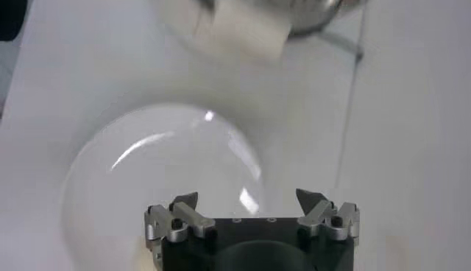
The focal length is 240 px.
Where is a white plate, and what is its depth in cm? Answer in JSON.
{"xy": [171, 152], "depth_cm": 40.2}
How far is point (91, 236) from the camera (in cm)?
36.1
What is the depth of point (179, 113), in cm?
39.7
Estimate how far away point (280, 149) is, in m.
0.484
